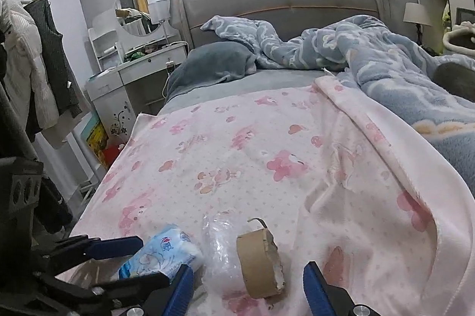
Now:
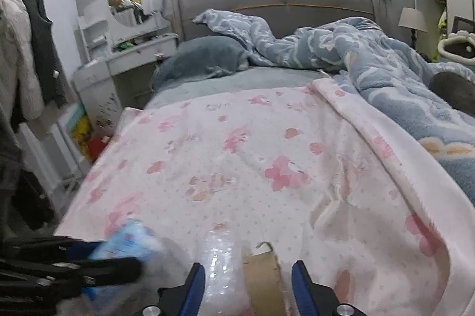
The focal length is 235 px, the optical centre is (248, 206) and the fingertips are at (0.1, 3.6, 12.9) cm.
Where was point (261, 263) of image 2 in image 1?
[252, 237]
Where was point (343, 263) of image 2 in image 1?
[334, 240]
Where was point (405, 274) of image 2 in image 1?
[400, 253]
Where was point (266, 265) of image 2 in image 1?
[257, 239]
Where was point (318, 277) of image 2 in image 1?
[309, 251]
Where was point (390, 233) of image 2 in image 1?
[384, 212]
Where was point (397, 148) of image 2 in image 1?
[389, 132]
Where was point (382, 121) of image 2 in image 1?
[377, 109]
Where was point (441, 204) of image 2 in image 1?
[432, 180]
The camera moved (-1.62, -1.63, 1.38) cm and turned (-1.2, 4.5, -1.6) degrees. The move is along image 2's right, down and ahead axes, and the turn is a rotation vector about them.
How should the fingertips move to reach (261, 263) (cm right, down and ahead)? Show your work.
In image 1: (252, 237)
Lens distortion: small
Without the rotation = (252, 237) rotated by (1.2, -4.5, 1.6) degrees = (233, 232)
Parallax in y = 232 - 263 = -31 px
Pixels from centre = 232 - 206 = 26 px
Depth = (focal length * move down - pixels from centre * move ahead) / parallax = (235 * (-1.63) - 26 * 1.38) / (-31) = (-383.05 - 35.88) / (-31) = -418.93 / (-31) = 13.5 cm
Right of the camera = (x - centre x) * depth / focal length = (261 - 248) * 13.5 / 235 = 0.7 cm
Down from the camera = (y - centre y) * depth / focal length = (263 - 206) * 13.5 / 235 = 3.3 cm
From the fingertips = (right, down, depth) - fingertips = (0.7, 3.3, 13.5) - (0.1, 3.6, 12.9) = (0.6, -0.3, 0.6) cm
Between the fingers? maybe
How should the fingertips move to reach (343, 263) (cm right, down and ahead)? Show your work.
In image 1: (334, 240)
Lens distortion: small
Without the rotation = (334, 240) rotated by (1.2, -4.5, 1.6) degrees = (313, 236)
Parallax in x = 313 - 343 = -30 px
Pixels from centre = 313 - 248 = 65 px
Depth = (focal length * move right - pixels from centre * move ahead) / parallax = (235 * (-1.62) - 65 * 1.38) / (-30) = (-380.7 - 89.7) / (-30) = -470.4 / (-30) = 15.7 cm
Right of the camera: about 6.9 cm
Down from the camera: about 4.2 cm
From the fingertips = (right, down, depth) - fingertips = (6.9, 4.2, 15.7) - (0.1, 3.6, 12.9) = (6.8, 0.6, 2.8) cm
Between the fingers? no
